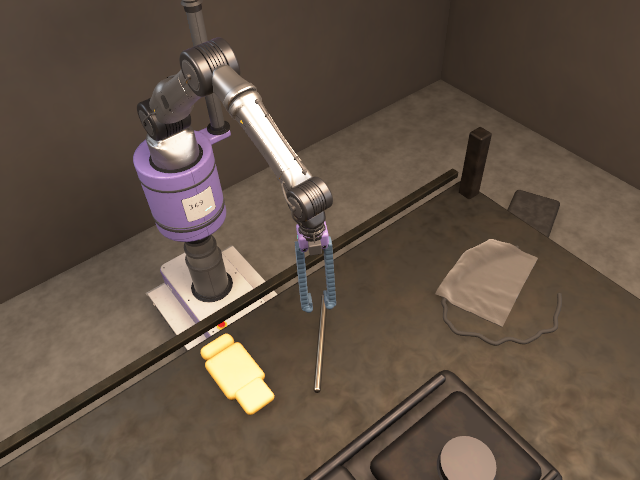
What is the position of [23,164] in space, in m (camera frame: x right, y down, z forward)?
(-1.370, -0.349, 2.603)

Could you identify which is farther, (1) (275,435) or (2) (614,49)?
(2) (614,49)

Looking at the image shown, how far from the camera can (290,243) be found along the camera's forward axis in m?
3.166

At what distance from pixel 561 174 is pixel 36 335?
10.169 ft

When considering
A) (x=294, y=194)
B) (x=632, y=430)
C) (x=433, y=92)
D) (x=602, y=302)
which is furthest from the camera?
(x=433, y=92)

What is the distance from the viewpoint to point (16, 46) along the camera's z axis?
7.542 feet

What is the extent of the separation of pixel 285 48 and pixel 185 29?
0.637m

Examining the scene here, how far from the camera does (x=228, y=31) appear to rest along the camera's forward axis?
113.03 inches

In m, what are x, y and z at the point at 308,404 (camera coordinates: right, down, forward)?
(-0.034, 0.479, 1.641)

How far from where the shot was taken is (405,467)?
51.56 inches

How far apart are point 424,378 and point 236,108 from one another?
3.123ft

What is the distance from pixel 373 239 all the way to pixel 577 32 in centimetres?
203.7

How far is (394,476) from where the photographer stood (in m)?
1.297

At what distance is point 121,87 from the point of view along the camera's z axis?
8.808 ft

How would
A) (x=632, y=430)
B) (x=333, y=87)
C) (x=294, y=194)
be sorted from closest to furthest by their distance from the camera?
(x=294, y=194) < (x=632, y=430) < (x=333, y=87)

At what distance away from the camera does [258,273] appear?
9.935 ft

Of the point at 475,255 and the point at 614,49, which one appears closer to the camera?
the point at 475,255

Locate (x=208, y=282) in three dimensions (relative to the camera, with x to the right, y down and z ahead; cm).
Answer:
(-50.2, 19.1, 253.6)

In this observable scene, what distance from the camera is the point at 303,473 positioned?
150.8 centimetres

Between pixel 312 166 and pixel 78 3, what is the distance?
5.466 ft

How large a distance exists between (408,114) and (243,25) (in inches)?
57.99

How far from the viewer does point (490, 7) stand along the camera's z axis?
356.2 cm
